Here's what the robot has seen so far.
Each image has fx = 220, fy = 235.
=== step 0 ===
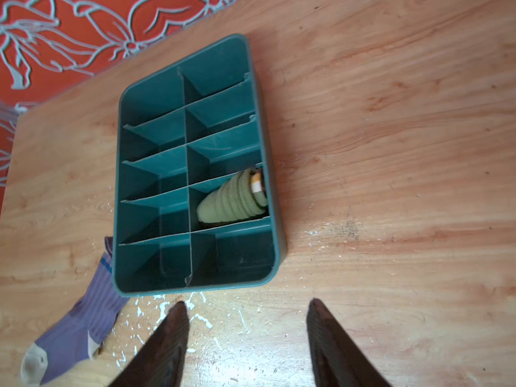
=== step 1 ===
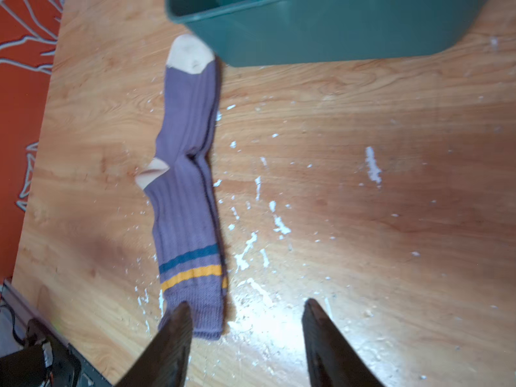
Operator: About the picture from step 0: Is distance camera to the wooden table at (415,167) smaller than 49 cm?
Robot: Yes.
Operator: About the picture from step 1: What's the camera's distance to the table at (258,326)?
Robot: Approximately 20.6 cm.
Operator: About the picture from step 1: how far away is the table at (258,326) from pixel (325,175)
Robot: Approximately 14.5 cm.
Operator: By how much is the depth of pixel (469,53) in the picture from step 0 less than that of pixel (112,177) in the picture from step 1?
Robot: 7.4 cm.
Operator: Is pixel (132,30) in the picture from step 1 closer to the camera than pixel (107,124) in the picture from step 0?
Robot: Yes.
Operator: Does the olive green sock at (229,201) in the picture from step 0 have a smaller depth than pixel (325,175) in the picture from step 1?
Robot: No.
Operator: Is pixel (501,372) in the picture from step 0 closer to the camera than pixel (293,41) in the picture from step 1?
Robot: No.
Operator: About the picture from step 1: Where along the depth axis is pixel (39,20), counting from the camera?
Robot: Approximately 53.1 cm.
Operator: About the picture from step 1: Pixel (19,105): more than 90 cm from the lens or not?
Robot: No.
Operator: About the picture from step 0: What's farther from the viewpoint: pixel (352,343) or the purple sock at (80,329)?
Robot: The purple sock at (80,329).
